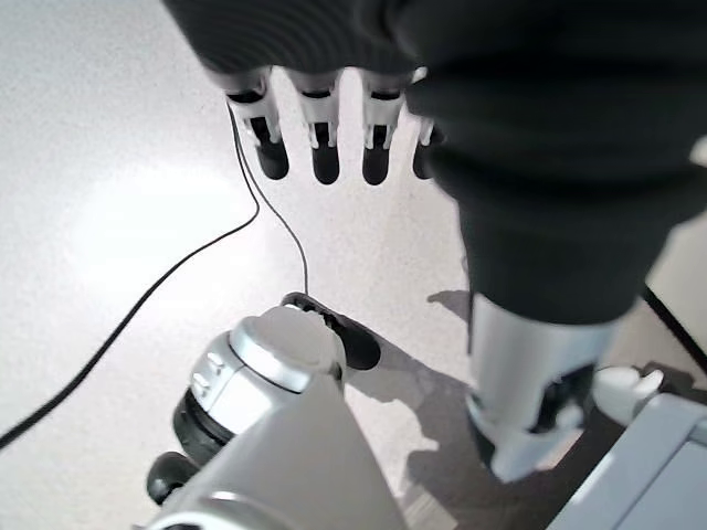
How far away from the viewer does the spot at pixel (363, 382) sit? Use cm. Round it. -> approximately 57 centimetres
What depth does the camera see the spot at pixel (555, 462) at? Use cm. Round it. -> approximately 57 centimetres
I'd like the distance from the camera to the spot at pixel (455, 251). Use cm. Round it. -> approximately 61 centimetres
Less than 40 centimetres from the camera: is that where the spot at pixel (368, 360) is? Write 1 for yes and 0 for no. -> 0
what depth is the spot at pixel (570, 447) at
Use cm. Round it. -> approximately 57 centimetres
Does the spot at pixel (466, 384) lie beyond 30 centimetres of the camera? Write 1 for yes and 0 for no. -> 1
